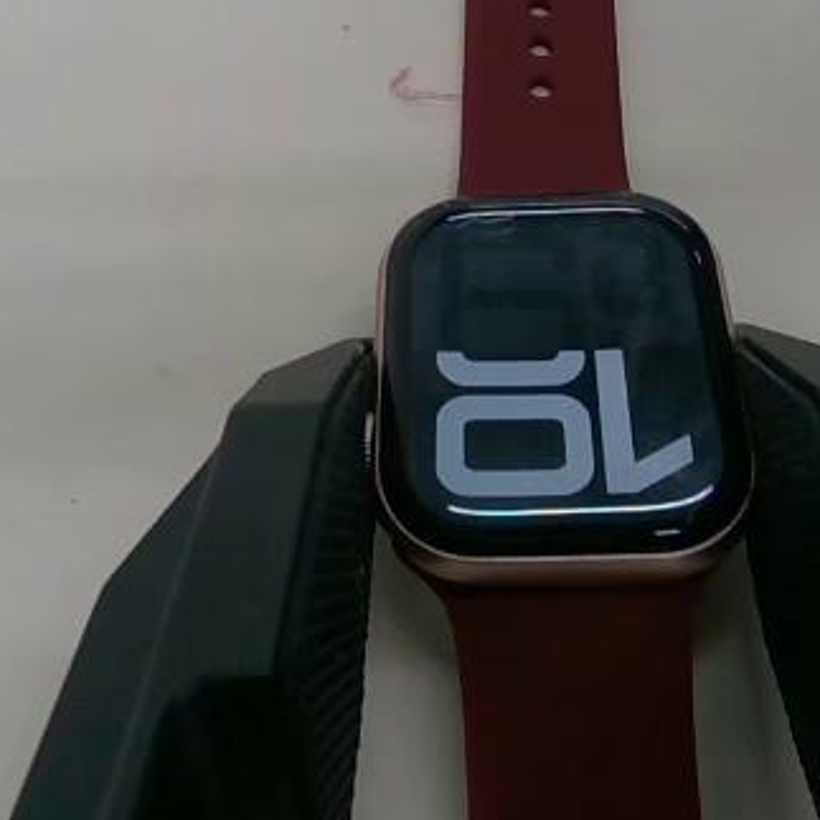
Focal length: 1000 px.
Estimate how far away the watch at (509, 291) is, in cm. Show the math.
Real size ≈ 3.3 cm
Opposite edges: (384, 291), (724, 291)
Apparent size = 724 − 384 = 340 px
Distance = focal length × real size ÷ apparent size = 1000 × 3.3 ÷ 340 = 9.7 cm
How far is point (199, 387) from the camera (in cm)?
10.8
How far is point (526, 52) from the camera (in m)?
0.121
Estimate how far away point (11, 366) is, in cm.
10.8
